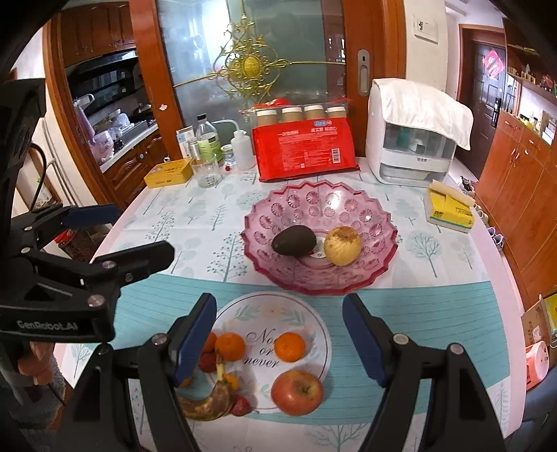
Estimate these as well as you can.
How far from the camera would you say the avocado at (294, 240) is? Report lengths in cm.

37.2 centimeters

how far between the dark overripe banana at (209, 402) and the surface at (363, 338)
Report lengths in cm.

24.8 centimeters

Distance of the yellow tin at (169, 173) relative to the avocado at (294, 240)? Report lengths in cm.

53.5 centimeters

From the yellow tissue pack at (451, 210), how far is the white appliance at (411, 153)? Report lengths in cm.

18.1 centimeters

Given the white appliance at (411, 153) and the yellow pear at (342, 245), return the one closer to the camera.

the yellow pear

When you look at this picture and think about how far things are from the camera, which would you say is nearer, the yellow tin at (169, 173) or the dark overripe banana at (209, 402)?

the dark overripe banana

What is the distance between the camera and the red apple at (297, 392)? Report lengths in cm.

20.8 centimeters

